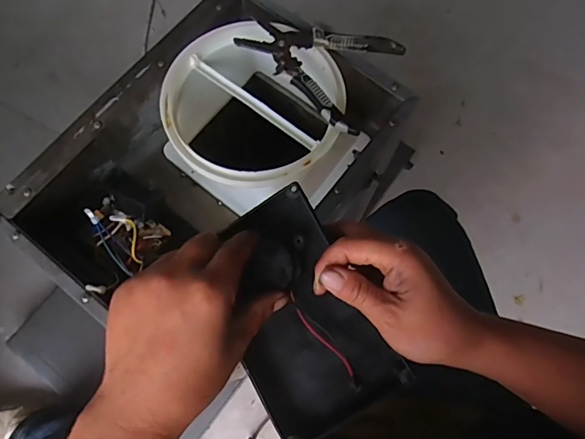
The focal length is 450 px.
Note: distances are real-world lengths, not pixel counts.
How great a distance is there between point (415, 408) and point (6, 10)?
1499mm

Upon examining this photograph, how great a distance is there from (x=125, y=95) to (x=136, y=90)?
1.3cm

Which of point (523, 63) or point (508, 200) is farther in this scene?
point (523, 63)

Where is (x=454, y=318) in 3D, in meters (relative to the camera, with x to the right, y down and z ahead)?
(0.100, 0.061, 0.276)

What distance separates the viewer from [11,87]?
1.207 metres

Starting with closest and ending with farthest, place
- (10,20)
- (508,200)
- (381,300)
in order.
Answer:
(381,300) < (508,200) < (10,20)

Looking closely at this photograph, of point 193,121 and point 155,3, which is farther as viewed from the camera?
point 155,3

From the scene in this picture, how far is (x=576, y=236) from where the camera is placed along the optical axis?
107.6 cm

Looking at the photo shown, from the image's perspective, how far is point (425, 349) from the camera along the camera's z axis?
11.08 inches

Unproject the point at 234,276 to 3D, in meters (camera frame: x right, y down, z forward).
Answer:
(-0.035, 0.034, 0.269)

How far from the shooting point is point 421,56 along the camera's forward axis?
1.130 meters

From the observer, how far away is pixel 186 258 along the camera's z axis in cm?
26.6

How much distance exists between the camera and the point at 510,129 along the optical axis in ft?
3.731

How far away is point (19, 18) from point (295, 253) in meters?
1.393

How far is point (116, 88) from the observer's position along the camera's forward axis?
50.3 centimetres

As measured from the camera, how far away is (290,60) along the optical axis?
0.489 m

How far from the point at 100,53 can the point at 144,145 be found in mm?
868

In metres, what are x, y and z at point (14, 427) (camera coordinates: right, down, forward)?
(-0.542, 0.405, 0.876)

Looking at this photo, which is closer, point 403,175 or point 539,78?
point 403,175

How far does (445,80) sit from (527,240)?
0.446 metres

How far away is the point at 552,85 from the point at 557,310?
0.699m

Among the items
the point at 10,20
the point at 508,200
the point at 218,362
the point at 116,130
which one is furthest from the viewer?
the point at 10,20

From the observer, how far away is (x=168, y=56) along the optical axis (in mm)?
522
